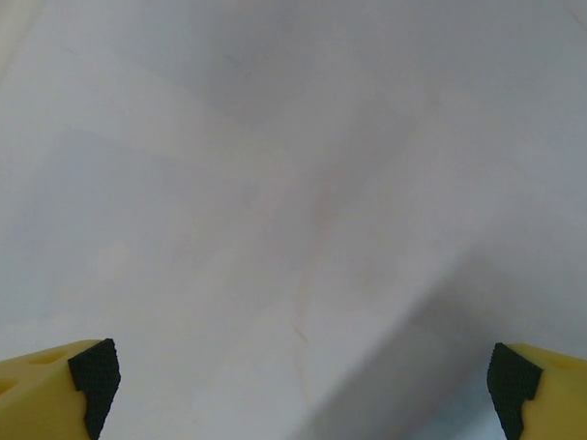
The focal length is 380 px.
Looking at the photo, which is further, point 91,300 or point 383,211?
point 91,300

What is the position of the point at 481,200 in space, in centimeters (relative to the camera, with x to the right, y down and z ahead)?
(11.0, -1.1, 22.1)

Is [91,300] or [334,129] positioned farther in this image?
[91,300]

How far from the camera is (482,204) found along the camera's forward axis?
0.22 m

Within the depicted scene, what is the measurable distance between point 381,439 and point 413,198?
15.2 cm

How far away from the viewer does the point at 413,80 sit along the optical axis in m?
0.24

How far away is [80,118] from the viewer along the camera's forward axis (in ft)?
1.16

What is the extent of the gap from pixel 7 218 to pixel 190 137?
0.756 feet

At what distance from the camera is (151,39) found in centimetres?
32.5

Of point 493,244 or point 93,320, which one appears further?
point 93,320

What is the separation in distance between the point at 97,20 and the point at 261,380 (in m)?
0.35

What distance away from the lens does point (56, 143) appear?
36.2cm

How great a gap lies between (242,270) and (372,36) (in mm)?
185

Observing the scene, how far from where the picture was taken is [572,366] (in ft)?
0.25

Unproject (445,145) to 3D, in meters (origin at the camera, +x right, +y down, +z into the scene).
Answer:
(0.093, -0.045, 0.230)

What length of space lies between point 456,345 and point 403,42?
0.19 m

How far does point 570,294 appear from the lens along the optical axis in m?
0.20

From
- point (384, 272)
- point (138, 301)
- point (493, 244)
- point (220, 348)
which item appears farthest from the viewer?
point (138, 301)

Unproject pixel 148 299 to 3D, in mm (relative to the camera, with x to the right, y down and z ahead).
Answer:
(-118, 65, 309)

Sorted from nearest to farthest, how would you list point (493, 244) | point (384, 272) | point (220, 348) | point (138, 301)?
point (493, 244) → point (384, 272) → point (220, 348) → point (138, 301)

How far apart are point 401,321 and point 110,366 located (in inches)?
7.15

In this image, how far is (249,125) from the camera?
0.930 feet

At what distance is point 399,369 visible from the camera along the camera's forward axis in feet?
0.76
